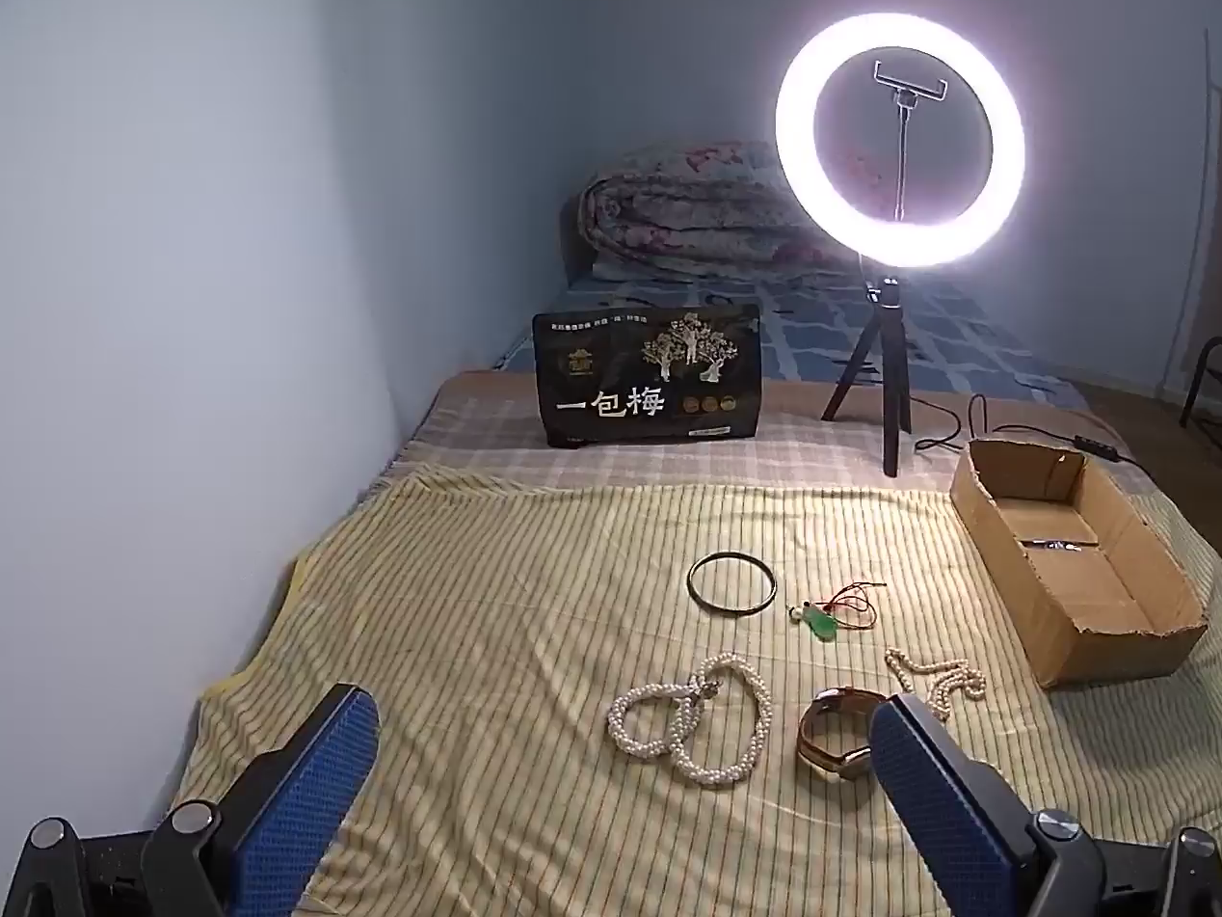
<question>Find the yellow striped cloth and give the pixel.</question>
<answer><520, 650></answer>
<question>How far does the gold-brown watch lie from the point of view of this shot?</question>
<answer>33.9 cm.</answer>
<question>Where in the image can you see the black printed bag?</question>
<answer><650, 380></answer>
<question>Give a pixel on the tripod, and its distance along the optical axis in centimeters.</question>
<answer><894, 383>, 56.5 cm</answer>
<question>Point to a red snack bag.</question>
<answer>I can't find the red snack bag in this picture.</answer>
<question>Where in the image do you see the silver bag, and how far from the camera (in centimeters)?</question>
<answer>I can't answer that: there isn't a silver bag in the photo.</answer>
